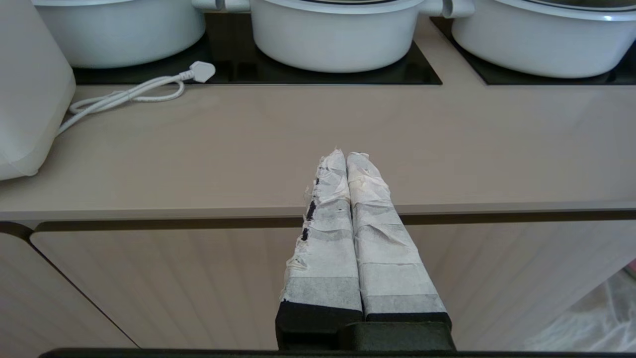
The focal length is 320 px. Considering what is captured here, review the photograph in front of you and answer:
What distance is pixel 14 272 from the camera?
431mm

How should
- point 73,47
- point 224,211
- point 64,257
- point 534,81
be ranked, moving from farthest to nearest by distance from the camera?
1. point 534,81
2. point 73,47
3. point 64,257
4. point 224,211

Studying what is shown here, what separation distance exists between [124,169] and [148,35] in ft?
0.904

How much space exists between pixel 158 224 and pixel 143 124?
0.547 feet

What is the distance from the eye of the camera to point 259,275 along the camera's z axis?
0.456m

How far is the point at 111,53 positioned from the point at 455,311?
2.439ft

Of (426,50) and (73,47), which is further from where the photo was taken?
(426,50)

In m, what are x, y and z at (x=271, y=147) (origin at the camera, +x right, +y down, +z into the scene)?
(-0.067, -0.049, 0.432)

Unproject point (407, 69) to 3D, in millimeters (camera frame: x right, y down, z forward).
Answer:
(160, -211, 599)

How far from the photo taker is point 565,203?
1.261ft

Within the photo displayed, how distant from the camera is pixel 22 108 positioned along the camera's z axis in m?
0.351

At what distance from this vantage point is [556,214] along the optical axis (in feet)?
1.333

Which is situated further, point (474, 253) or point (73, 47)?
point (73, 47)

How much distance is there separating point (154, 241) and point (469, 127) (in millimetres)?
458

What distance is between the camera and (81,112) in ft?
1.524

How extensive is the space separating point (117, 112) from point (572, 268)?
722 millimetres

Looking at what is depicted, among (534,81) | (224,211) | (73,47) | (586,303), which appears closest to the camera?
(224,211)

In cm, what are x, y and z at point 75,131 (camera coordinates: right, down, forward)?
(-34.4, -7.3, 44.6)

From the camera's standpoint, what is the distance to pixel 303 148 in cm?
43.3

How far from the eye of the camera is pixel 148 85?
1.631ft

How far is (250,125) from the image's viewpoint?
0.463m

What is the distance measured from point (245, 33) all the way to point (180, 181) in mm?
432

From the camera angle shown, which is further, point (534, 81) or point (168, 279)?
point (534, 81)
